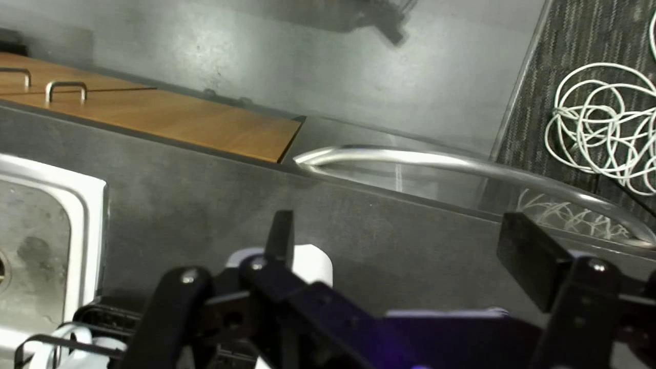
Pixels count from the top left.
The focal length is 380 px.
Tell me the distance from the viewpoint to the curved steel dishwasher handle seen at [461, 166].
53.4 cm
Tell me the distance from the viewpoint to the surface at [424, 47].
127.2 cm
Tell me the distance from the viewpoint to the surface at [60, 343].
39.6 cm
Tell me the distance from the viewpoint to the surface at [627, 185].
132.4 cm
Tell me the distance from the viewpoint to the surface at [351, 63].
129.3 cm
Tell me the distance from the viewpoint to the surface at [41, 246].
62.1 cm
